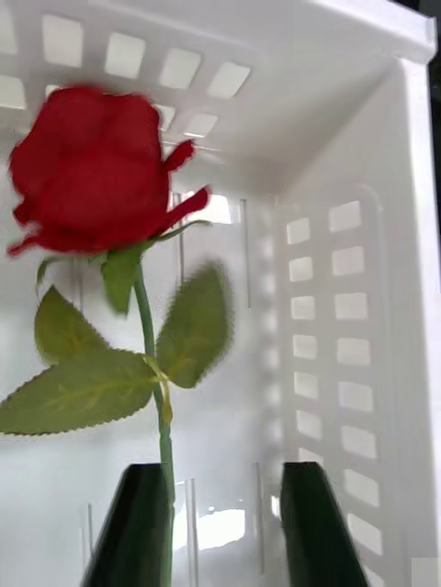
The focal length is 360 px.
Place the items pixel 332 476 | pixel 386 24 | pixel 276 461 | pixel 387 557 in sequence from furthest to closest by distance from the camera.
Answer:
pixel 276 461
pixel 332 476
pixel 387 557
pixel 386 24

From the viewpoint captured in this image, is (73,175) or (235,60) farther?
(235,60)

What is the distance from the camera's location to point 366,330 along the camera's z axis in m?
0.19

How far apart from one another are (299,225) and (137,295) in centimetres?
11.1

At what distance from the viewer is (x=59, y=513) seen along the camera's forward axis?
19.0cm

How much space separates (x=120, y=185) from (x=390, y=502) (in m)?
0.20

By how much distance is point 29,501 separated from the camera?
185mm

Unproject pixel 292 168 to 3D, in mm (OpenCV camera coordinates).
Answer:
(50, -83, 236)

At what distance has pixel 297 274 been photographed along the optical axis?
235 mm

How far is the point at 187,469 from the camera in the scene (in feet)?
0.72

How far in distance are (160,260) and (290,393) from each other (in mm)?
123

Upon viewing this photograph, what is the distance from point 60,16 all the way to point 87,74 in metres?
0.03

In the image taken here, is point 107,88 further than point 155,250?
No

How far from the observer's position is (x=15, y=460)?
0.18 meters

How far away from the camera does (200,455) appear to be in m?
0.22

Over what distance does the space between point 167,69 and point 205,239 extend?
0.10m

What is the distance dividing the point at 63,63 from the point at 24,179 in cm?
6.6

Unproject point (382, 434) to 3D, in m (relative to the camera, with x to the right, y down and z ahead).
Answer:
(0.085, 0.071, 0.183)

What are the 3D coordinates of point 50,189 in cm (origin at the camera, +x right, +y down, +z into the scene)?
(-5.7, -3.6, 12.4)

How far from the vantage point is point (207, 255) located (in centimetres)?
23.3

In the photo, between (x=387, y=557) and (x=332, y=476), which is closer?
(x=387, y=557)

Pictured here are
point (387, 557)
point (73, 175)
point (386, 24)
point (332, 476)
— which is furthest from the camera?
point (332, 476)

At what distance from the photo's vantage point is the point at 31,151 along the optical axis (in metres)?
0.13
